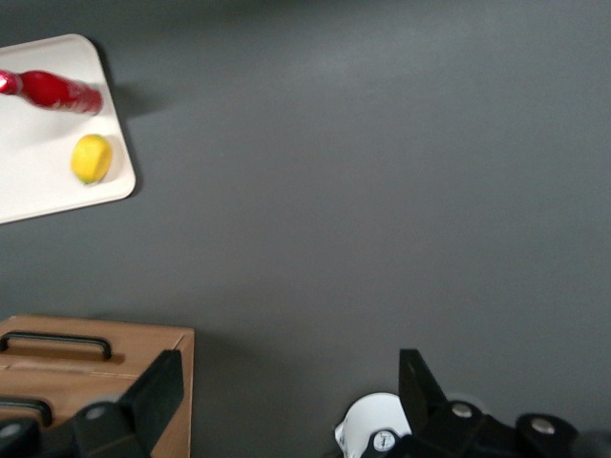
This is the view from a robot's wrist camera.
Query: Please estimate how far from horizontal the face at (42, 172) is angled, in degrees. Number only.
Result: 1
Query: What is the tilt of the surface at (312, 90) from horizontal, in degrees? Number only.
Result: 0
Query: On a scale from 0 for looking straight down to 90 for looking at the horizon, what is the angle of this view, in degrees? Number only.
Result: 13
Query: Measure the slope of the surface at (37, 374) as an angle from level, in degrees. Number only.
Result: 90
